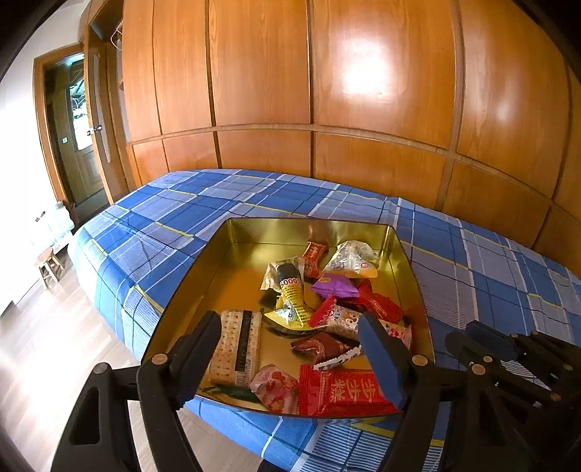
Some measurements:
proximity winner point (336, 66) vs point (239, 168): Point (336, 66).
depth of point (191, 384): 0.069 m.
proximity winner point (478, 275) vs point (157, 208): Point (478, 275).
Euclidean point (336, 66)–point (452, 315): 0.603 m.
point (271, 172) vs point (452, 315) farther: Point (271, 172).
d(point (271, 172), point (239, 168)): 0.147 m.
measured distance point (157, 208) to point (191, 384): 0.602 m.
